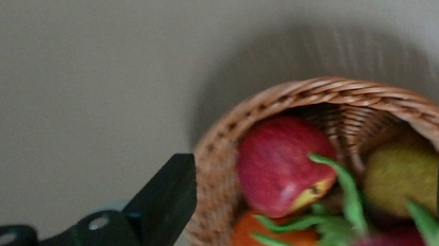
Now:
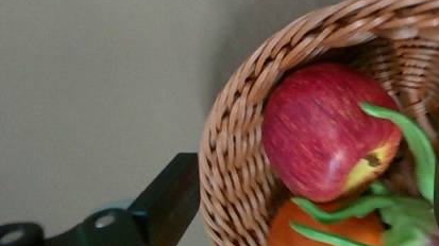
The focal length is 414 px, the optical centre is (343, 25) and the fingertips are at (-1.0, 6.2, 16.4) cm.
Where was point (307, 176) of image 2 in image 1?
[265, 200]
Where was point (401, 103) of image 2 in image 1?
[340, 145]
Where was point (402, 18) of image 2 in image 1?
[344, 96]
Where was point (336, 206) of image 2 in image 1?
[284, 221]
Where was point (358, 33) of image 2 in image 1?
[313, 101]
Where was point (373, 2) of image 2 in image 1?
[326, 84]
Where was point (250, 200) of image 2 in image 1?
[218, 209]
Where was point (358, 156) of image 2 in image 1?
[303, 188]
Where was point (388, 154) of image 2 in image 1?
[326, 185]
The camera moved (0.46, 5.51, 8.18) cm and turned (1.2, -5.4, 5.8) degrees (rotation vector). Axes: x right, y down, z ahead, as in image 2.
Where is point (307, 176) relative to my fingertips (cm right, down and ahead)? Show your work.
Same point in image 1: (265, 200)
Lens distortion: small
Corrected for the turn = (265, 200) rotated by (-1.2, 5.4, -5.8) degrees = (323, 213)
Disparity in y = 213 - 176 = 37 px
Pixels from centre = 213 - 25 = 188 px
Depth = (focal length * move down - pixels from centre * move ahead) / disparity = (414 * 5.51 - 188 * 8.18) / 37 = (2281.14 - 1537.84) / 37 = 743.3 / 37 = 20.1 cm
Right of the camera = (x - centre x) * depth / focal length = (307 - 343) * 20.1 / 414 = -1.7 cm
Down from the camera = (y - centre y) * depth / focal length = (176 - 25) * 20.1 / 414 = 7.3 cm
From the fingertips = (right, down, depth) - fingertips = (-1.7, 7.3, 20.1) - (-1.0, 6.2, 16.4) = (-0.7, 1.1, 3.7) cm
Would the fingertips close on that exact spot? no
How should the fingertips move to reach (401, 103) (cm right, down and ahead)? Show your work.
Same point in image 1: (340, 145)
Lens distortion: small
Corrected for the turn = (340, 145) rotated by (-1.2, 5.4, -5.8) degrees = (392, 153)
Disparity in y = 153 - 103 = 50 px
Pixels from centre = 153 - 25 = 128 px
Depth = (focal length * move down - pixels from centre * move ahead) / disparity = (414 * 5.51 - 128 * 8.18) / 50 = (2281.14 - 1047.04) / 50 = 1234.1 / 50 = 24.7 cm
Right of the camera = (x - centre x) * depth / focal length = (401 - 343) * 24.7 / 414 = 3.5 cm
Down from the camera = (y - centre y) * depth / focal length = (103 - 25) * 24.7 / 414 = 4.7 cm
From the fingertips = (right, down, depth) - fingertips = (3.5, 4.7, 24.7) - (-1.0, 6.2, 16.4) = (4.5, -1.5, 8.3) cm
Would the fingertips close on that exact spot? no
